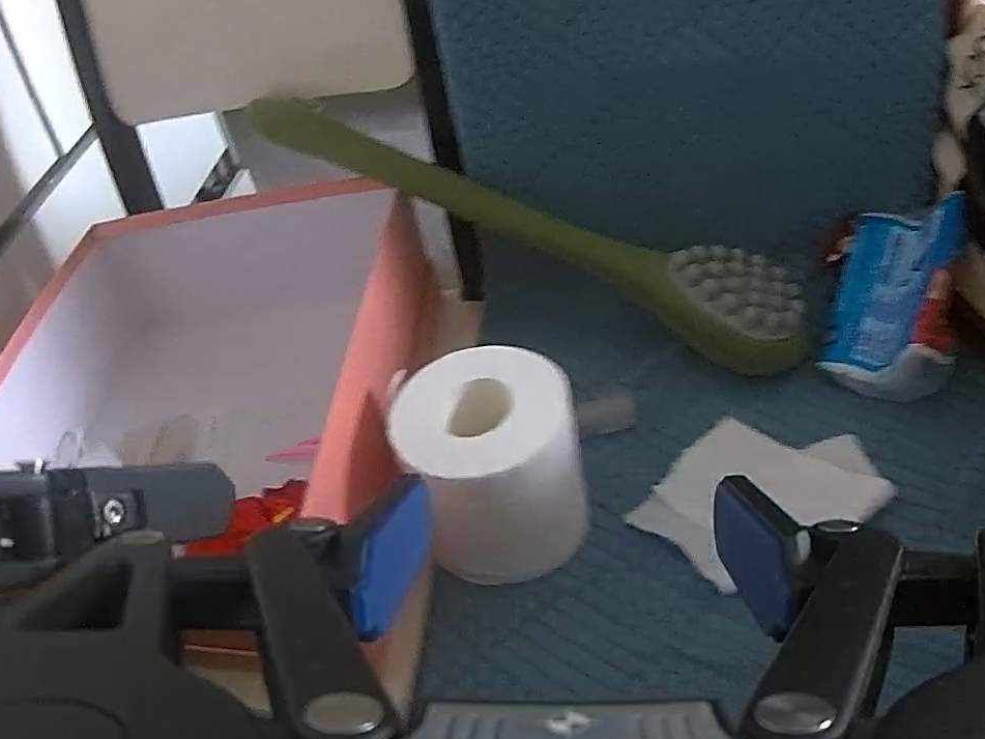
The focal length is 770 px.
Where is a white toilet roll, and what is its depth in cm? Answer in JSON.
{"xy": [492, 455], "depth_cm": 36.0}
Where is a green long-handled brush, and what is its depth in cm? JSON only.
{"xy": [559, 237], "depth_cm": 51.7}
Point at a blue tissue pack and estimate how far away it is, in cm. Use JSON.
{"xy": [896, 300], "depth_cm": 48.7}
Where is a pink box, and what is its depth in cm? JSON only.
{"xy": [363, 372], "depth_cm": 41.9}
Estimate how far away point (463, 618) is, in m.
0.402
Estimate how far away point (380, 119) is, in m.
0.546
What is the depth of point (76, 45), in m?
0.529
